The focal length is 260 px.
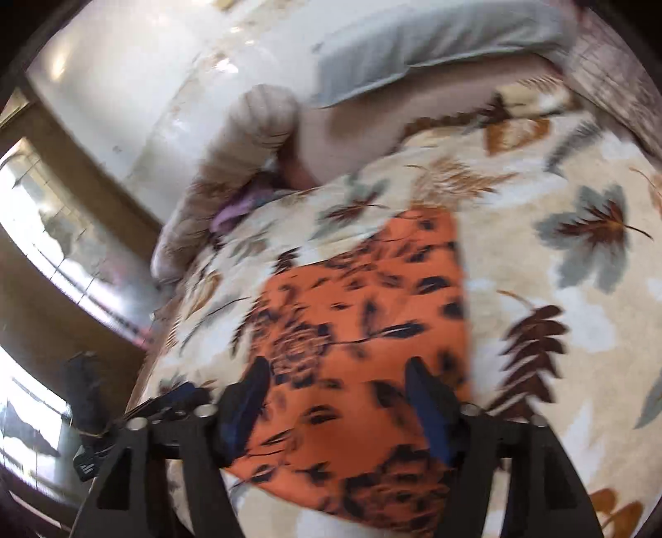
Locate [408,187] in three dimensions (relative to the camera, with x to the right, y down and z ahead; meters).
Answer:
(0.117, -0.166, 0.371)

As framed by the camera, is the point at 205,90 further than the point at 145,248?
No

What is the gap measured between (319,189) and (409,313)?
1.473ft

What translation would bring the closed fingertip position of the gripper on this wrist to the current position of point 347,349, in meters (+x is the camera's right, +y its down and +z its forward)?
(0.008, 0.009, 0.062)

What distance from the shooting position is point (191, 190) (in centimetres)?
49.5

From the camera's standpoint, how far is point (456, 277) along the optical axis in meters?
0.176

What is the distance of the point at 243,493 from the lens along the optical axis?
201 millimetres

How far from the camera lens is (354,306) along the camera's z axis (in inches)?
8.47

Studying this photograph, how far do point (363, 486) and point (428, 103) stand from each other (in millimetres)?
568

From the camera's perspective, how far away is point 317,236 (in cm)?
43.8

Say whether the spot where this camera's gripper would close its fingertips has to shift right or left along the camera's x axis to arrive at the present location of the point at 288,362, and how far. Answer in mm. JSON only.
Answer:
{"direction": "left", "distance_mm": 43}

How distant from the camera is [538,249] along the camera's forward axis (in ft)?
0.626

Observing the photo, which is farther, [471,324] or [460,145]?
[460,145]

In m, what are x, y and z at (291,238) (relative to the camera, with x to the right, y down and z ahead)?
(-0.087, -0.102, 0.488)

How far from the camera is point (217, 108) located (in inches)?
26.82

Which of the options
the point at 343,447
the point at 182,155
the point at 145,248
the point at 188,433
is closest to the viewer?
the point at 188,433

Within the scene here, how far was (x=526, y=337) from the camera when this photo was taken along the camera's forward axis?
0.161 meters

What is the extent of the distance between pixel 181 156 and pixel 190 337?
84.3cm

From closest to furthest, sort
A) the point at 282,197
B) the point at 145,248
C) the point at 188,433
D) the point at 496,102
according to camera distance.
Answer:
1. the point at 188,433
2. the point at 496,102
3. the point at 282,197
4. the point at 145,248

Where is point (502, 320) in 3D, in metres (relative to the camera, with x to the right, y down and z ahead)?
(0.142, 0.026, 0.182)

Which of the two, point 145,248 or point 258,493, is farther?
point 145,248

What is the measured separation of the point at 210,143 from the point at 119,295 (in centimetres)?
89.8

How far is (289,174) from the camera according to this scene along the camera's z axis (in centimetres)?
60.0

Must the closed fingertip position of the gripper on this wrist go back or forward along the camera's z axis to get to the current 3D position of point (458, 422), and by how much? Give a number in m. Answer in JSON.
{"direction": "back", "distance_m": 0.058}

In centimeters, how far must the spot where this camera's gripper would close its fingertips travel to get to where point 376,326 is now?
6.7

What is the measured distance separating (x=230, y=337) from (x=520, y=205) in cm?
47.0

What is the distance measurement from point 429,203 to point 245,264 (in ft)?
1.296
